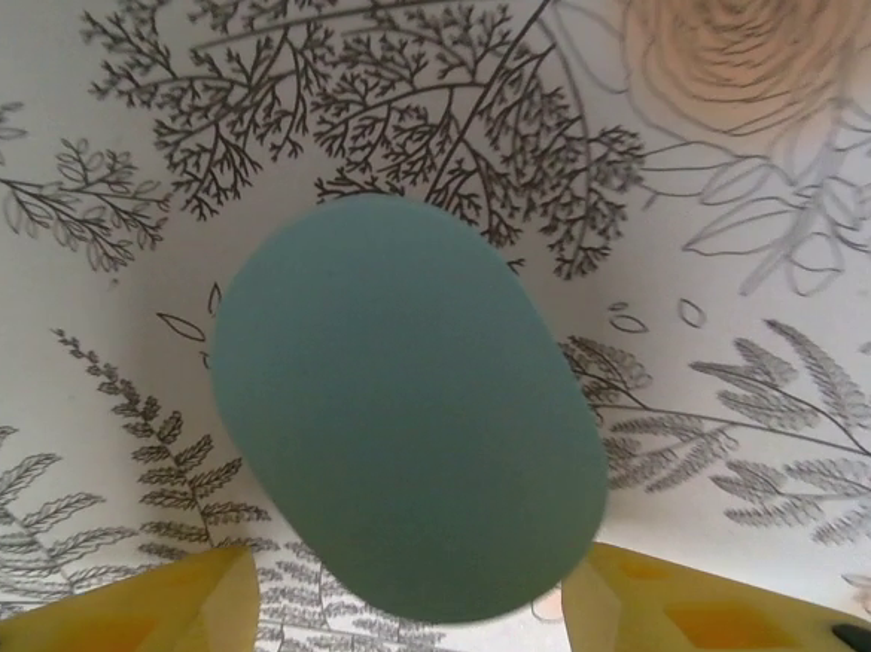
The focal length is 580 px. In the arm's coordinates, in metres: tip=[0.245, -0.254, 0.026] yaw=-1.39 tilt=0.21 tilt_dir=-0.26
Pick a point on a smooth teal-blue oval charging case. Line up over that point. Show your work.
Smooth teal-blue oval charging case: pixel (439, 432)
Where the gripper would land: (405, 540)
Offset right in the image ~ 0.003 m
Offset up in the image ~ 0.031 m
Image right, in the arm's axes = (cos(yaw), sin(yaw)) = (cos(-1.39), sin(-1.39)) = (0.180, -0.984)
Image up, in the arm's axes = (-sin(yaw), cos(yaw)) = (0.984, 0.180)
Move = offset right * image right + offset up * image up = 0.003 * (0.180, -0.984) + 0.031 * (0.984, 0.180) = (0.031, 0.003) m
Target = tip + move = (0.245, -0.254) + (0.031, 0.003) = (0.276, -0.251) m
Distance to move = sqrt(0.031**2 + 0.003**2) = 0.031 m
Already lined up (within 0.02 m)? 0.031 >= 0.02, so no
